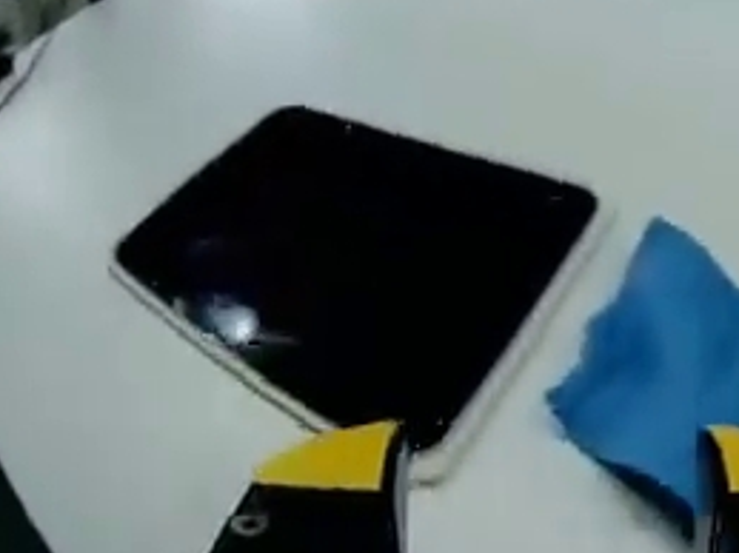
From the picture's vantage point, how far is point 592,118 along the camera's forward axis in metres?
0.317

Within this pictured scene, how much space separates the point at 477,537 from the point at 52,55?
733mm

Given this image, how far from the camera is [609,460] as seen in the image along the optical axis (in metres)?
0.178

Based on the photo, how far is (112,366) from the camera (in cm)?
28.0

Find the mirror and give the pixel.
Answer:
(360, 266)

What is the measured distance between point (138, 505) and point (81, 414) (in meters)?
0.063

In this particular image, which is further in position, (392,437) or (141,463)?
(141,463)

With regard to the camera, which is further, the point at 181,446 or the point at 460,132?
the point at 460,132

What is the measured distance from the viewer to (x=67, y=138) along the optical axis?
468 mm

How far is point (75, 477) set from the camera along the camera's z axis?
0.787 feet

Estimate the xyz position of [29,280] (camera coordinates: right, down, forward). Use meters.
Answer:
(-0.220, 0.013, 0.344)

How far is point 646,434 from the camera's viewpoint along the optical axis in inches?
6.75

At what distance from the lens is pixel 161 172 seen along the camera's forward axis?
1.274 feet

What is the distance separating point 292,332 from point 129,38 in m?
0.508

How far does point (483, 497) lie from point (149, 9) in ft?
2.277

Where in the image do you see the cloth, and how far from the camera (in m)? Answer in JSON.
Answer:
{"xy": [694, 357], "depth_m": 0.179}

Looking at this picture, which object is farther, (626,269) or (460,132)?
(460,132)

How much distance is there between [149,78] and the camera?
0.506 m

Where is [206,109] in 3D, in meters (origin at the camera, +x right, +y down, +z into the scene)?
(-0.127, -0.119, 0.434)
